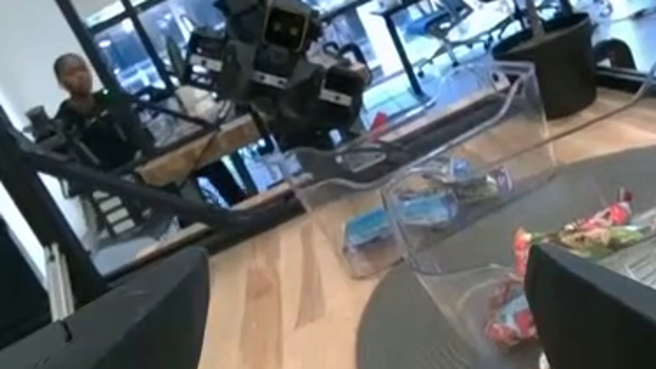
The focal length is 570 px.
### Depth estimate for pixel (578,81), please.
roughly 26.3 inches

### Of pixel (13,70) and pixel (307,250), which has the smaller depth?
pixel (307,250)

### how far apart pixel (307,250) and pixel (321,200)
roughly 5.2 inches

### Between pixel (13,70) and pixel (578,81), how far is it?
roughly 157.4 inches

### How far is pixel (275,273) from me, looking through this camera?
roughly 25.1 inches

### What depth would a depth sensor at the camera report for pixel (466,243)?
roughly 20.2 inches

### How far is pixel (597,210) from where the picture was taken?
roughly 18.3 inches

